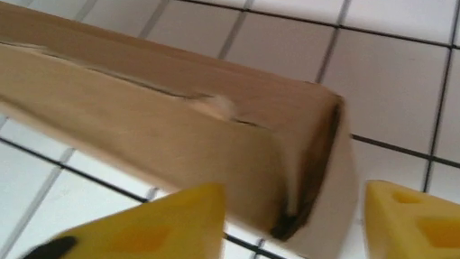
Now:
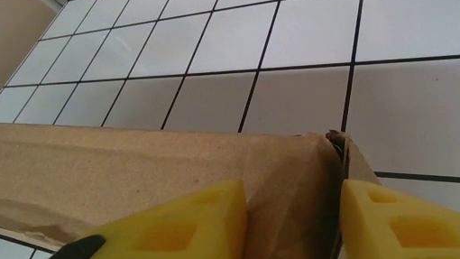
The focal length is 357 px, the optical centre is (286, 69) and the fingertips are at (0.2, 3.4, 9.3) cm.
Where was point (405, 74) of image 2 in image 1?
[385, 48]
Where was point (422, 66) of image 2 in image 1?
[402, 44]
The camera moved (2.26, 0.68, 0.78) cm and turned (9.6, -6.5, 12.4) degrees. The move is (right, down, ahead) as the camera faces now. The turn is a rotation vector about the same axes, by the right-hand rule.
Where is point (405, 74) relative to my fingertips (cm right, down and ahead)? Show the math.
In image 1: (385, 48)
Lens distortion: small
Without the rotation = (385, 48) rotated by (-9.6, 6.5, -12.4) degrees = (429, 82)
Disparity in x = 429 − 405 = 24 px
Pixels from centre = 429 − 286 = 143 px
Depth = (focal length × move right − pixels from centre × move ahead) ÷ disparity = (357 × 2.26 − 143 × 0.78) ÷ 24 = (806.82 − 111.54) ÷ 24 = 695.28 ÷ 24 = 29.0 cm
Right of the camera = (x − centre x) × depth ÷ focal length = (405 − 286) × 29.0 ÷ 357 = 9.7 cm
Down from the camera = (y − centre y) × depth ÷ focal length = (74 − 69) × 29.0 ÷ 357 = 0.4 cm
Offset = (right, down, depth) − fingertips = (9.7, 0.4, 29.0) − (0.2, 3.4, 9.3) = (9.5, -3.0, 19.7) cm
Between the fingers? no
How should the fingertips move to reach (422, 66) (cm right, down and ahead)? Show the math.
In image 1: (402, 44)
Lens distortion: small
Without the rotation = (402, 44) rotated by (-9.6, 6.5, -12.4) degrees = (446, 74)
Disparity in x = 446 − 422 = 24 px
Pixels from centre = 446 − 286 = 160 px
Depth = (focal length × move right − pixels from centre × move ahead) ÷ disparity = (357 × 2.26 − 160 × 0.78) ÷ 24 = (806.82 − 124.8) ÷ 24 = 682.02 ÷ 24 = 28.4 cm
Right of the camera = (x − centre x) × depth ÷ focal length = (422 − 286) × 28.4 ÷ 357 = 10.8 cm
Down from the camera = (y − centre y) × depth ÷ focal length = (66 − 69) × 28.4 ÷ 357 = -0.2 cm
Offset = (right, down, depth) − fingertips = (10.8, -0.2, 28.4) − (0.2, 3.4, 9.3) = (10.6, -3.6, 19.1) cm
Between the fingers? no
